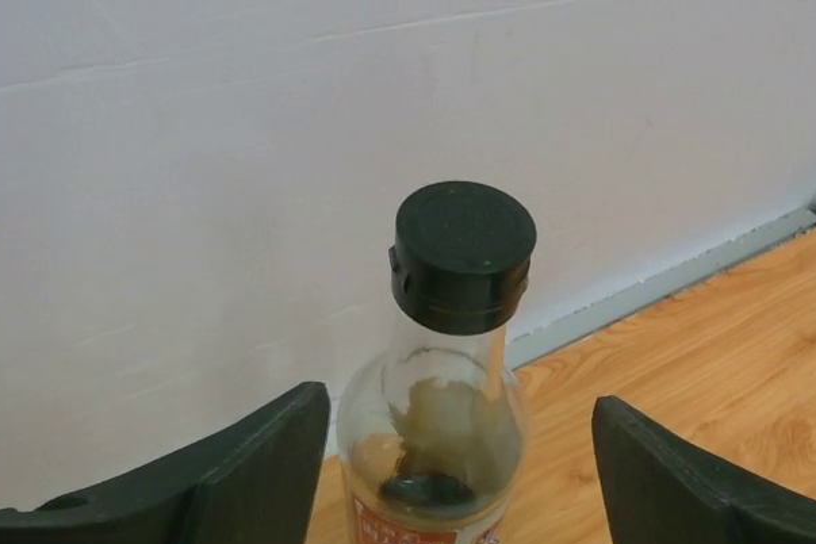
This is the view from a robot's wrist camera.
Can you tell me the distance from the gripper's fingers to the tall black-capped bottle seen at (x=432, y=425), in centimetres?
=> 2.7 cm
